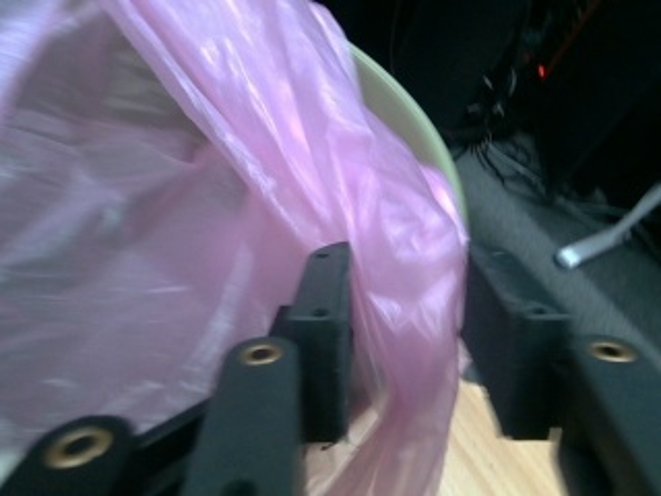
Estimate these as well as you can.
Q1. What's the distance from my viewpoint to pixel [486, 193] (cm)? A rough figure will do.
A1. 169 centimeters.

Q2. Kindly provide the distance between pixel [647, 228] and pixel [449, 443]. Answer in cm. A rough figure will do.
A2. ~191 centimeters

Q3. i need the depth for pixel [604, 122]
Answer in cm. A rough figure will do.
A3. It's 138 centimeters away.

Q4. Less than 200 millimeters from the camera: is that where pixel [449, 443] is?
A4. no

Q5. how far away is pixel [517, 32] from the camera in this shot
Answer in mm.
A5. About 1549 millimeters from the camera.

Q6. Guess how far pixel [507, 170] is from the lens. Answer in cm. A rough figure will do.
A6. That's 183 centimeters.

